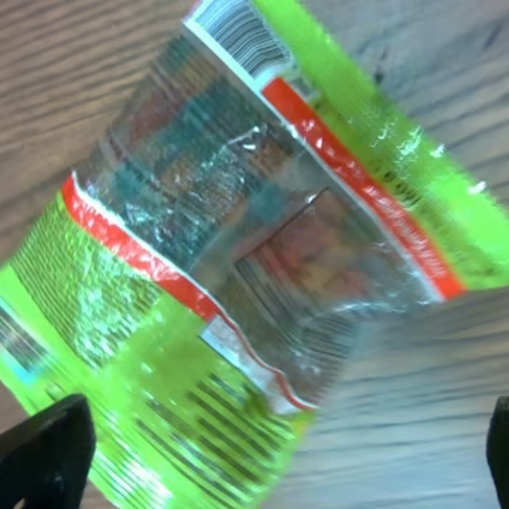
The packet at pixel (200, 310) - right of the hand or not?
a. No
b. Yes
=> a
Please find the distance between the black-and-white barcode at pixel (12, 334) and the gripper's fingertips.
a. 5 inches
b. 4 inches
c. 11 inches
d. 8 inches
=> a
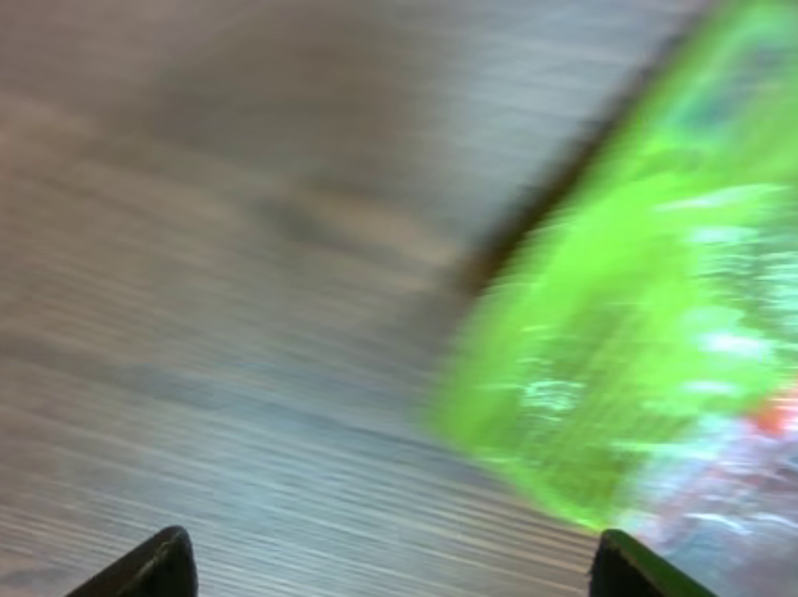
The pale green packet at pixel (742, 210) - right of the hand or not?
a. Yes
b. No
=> a
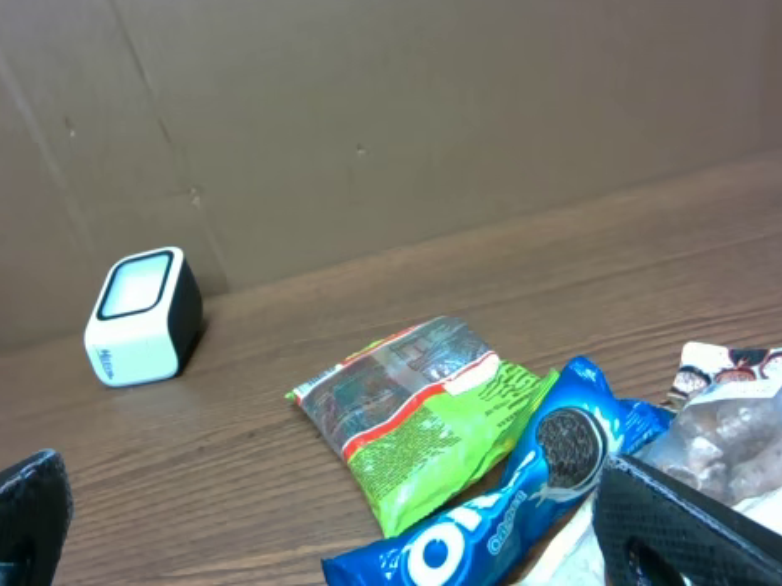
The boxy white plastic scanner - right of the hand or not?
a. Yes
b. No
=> b
